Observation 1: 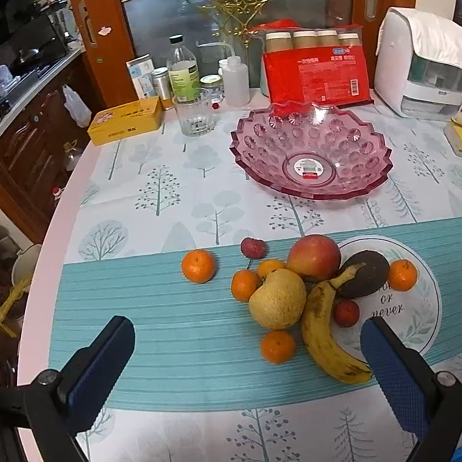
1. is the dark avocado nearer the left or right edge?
right
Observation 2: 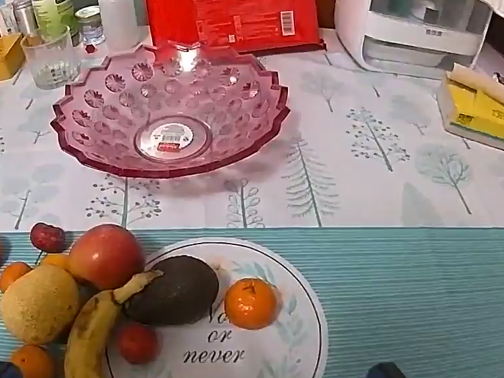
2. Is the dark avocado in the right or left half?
left
